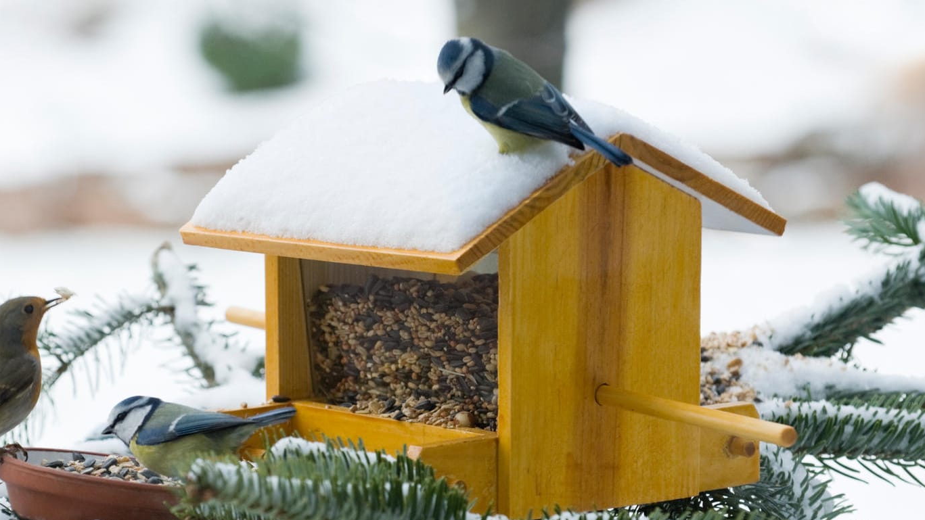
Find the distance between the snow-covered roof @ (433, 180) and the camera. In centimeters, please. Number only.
97.5
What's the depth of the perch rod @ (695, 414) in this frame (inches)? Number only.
37.4
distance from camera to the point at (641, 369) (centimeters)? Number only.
101.9
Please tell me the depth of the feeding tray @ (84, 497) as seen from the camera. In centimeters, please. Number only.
91.6
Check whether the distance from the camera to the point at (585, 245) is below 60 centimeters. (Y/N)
N
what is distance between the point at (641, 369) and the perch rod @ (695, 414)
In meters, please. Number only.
0.075
